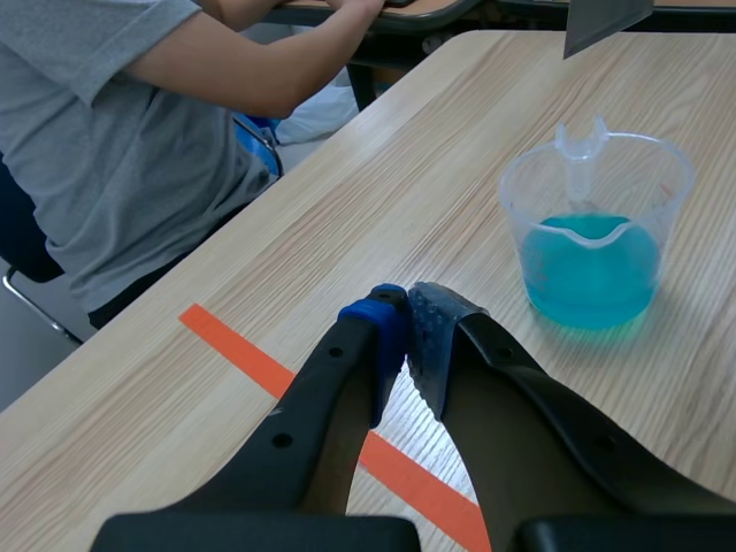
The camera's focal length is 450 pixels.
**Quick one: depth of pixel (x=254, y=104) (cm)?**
59.2

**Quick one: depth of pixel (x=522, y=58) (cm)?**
53.0

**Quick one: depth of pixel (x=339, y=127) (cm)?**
198.9

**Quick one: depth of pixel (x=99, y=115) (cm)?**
57.2

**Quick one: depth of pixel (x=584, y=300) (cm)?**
24.9

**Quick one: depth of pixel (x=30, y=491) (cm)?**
30.1

